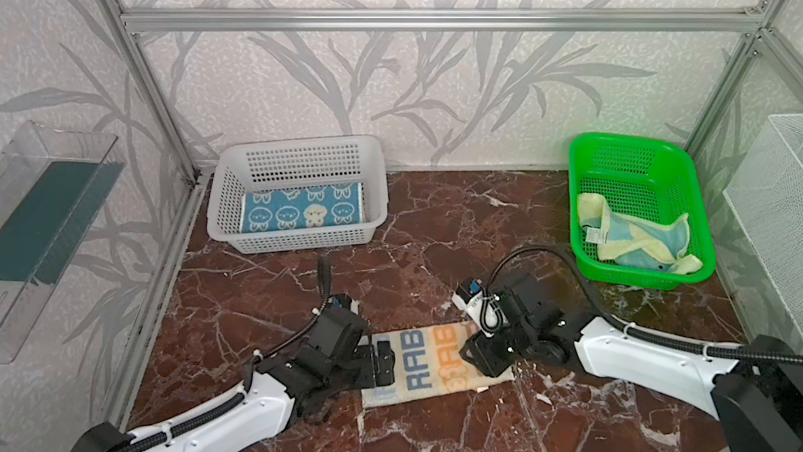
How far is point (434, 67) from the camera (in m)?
1.079
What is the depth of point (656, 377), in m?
0.548
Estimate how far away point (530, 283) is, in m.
0.710
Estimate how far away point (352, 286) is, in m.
1.035
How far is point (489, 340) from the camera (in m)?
0.799
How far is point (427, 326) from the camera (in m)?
0.973
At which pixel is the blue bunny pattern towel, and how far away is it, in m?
(316, 205), 1.146 m
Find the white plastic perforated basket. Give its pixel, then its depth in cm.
(330, 191), 117.1 cm
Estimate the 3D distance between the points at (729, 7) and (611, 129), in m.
0.332
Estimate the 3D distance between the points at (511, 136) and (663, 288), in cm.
47.0
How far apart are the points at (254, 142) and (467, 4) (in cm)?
58.1
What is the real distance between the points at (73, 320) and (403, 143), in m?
0.740
